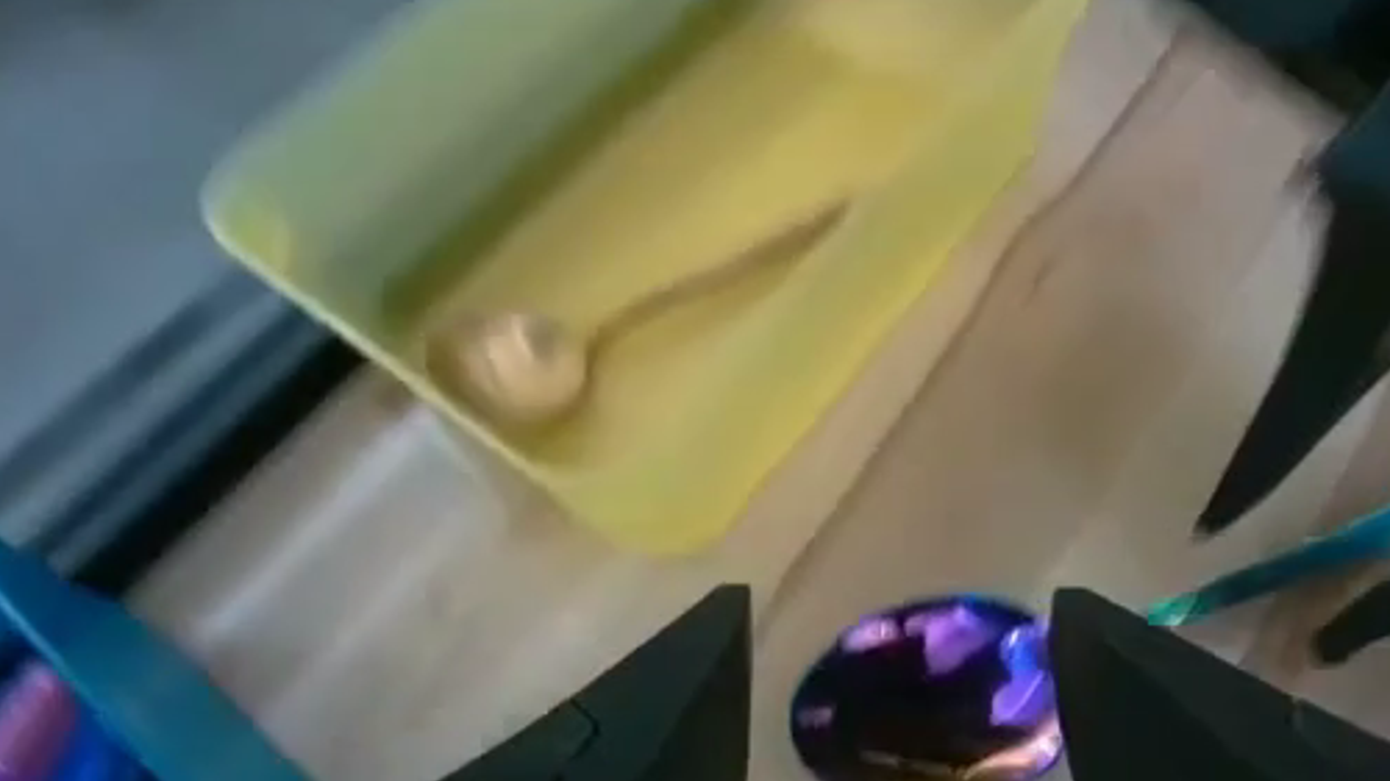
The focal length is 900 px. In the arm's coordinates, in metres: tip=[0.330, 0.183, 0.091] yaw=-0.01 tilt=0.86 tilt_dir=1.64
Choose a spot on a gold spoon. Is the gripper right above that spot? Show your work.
Gold spoon: at (524, 362)
Going straight down, the gripper lands at: (912, 752)
Error right in the image ≈ -0.092 m
Error up in the image ≈ 0.096 m
Image right, in the arm's axes = (cos(yaw), sin(yaw)) = (cos(-0.01), sin(-0.01)) = (1.000, -0.010)
Image up, in the arm's axes = (-sin(yaw), cos(yaw)) = (0.010, 1.000)
Move = error right × image right + error up × image up = -0.092 × (1.000, -0.010) + 0.096 × (0.010, 1.000) = (-0.091, 0.097) m
Goal = tip + move = (0.330, 0.183) + (-0.091, 0.097) = (0.239, 0.280) m
Length of the move = √((-0.091)² + 0.097²) = 0.133 m
Lined up (within 0.02 m)? 0.133 ≥ 0.02, so no
